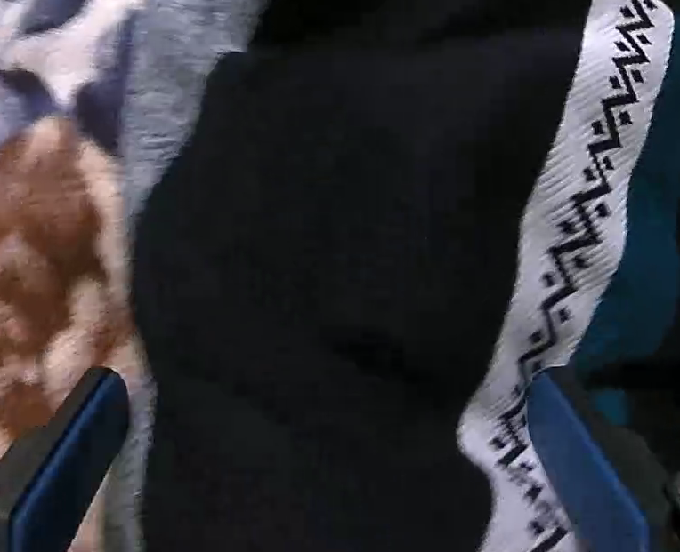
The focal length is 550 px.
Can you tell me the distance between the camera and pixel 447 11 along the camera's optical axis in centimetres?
11.7

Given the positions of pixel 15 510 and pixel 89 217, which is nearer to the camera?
pixel 15 510

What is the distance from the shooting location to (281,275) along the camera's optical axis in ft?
0.372

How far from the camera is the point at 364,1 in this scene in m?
0.120

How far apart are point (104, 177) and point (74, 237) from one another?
1.7 cm

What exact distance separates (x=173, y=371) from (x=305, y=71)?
7.4 centimetres

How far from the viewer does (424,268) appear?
0.361 feet

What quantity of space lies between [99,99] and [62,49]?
2.3cm

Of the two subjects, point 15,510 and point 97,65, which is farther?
point 97,65

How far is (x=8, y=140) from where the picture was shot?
0.420 ft

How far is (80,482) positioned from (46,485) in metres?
0.012

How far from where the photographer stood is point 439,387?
0.117 metres

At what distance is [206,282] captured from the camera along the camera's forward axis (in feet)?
0.376

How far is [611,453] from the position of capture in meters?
0.077

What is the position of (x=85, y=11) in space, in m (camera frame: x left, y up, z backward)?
(0.074, 0.076, -0.134)

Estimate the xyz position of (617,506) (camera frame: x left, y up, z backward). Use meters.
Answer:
(-0.041, -0.035, -0.069)

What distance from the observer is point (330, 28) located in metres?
0.121

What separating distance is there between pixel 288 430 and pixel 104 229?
6.5 cm

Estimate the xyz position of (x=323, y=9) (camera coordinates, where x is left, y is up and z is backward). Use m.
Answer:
(0.004, 0.063, -0.119)

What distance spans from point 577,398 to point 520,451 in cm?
2.7
